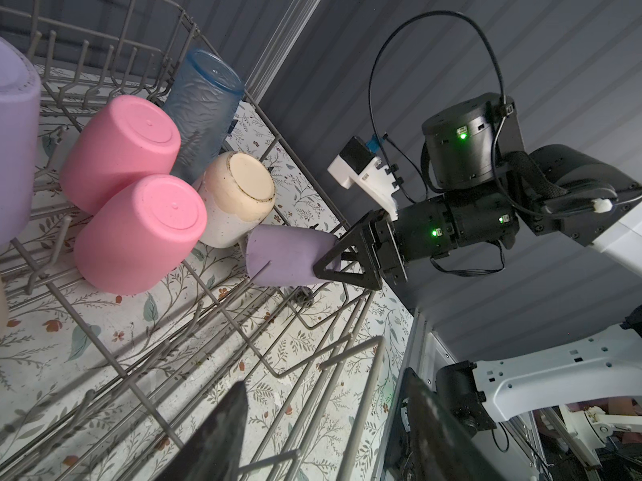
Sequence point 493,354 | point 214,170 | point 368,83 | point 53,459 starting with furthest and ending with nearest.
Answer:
1. point 493,354
2. point 368,83
3. point 214,170
4. point 53,459

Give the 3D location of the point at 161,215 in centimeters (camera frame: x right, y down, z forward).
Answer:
(-12.4, -1.8, 21.3)

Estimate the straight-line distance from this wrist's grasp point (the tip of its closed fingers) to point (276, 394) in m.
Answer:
0.292

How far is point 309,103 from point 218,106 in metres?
0.464

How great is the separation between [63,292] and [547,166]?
1.546 feet

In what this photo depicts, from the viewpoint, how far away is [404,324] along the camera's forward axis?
0.654 m

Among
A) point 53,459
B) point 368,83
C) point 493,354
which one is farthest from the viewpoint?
point 493,354

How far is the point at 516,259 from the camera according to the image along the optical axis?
603 millimetres

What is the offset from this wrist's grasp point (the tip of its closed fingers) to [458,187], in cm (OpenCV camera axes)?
(12.9, -9.8, 15.9)

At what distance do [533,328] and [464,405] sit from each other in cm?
38.4

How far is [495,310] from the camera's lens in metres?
0.655

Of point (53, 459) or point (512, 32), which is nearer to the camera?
point (53, 459)

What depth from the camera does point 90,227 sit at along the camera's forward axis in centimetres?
22.5

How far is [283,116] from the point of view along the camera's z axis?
76.1cm

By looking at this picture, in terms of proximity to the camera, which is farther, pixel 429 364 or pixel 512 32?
pixel 429 364

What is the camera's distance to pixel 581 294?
1.861ft

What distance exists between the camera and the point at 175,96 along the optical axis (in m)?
0.307

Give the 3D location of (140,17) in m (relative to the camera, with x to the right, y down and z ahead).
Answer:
(-0.299, -0.345, 0.454)

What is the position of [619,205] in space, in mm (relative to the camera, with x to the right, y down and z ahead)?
(255, -28, 223)

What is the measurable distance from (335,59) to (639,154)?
0.628m

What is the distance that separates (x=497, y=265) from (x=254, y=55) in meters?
0.765

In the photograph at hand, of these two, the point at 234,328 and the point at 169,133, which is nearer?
the point at 169,133

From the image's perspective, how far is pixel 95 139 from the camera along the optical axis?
9.15 inches

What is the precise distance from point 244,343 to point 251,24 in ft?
2.081

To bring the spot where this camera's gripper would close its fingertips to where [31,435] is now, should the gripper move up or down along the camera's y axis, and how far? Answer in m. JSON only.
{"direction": "down", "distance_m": 0.085}

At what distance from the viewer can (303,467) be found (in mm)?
320

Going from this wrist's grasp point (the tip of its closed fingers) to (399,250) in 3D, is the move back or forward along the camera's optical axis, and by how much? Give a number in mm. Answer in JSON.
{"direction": "forward", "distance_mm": 195}
